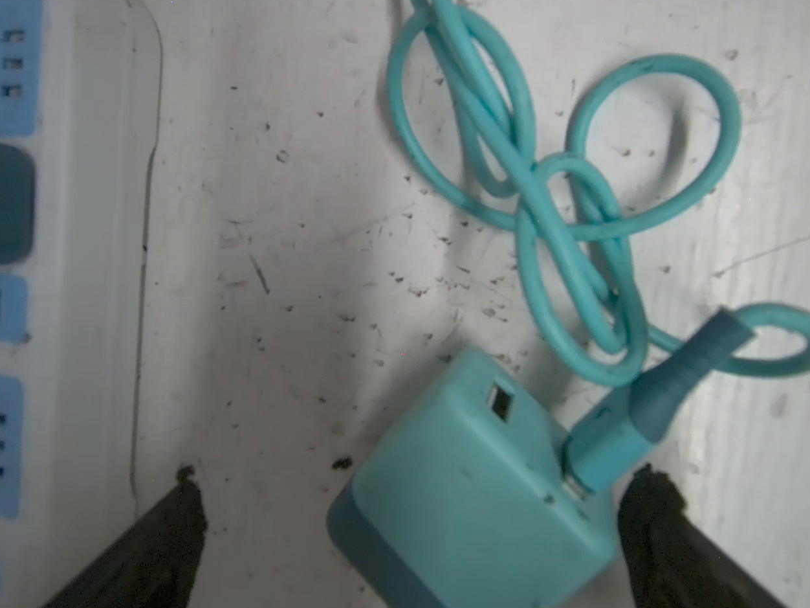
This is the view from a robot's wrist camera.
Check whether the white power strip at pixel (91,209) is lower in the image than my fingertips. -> No.
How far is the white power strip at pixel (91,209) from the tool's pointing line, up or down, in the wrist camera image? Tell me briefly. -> 1.8 in up.
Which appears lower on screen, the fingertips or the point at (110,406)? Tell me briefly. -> In the image, the fingertips appear lower than the point at (110,406).
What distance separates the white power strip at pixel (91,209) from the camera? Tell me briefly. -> Around 4.4 in.
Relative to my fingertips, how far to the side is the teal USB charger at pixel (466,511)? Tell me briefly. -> Roughly 0.5 in right.
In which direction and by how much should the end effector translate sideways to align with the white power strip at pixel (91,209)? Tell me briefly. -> About 3.2 in left, I think.
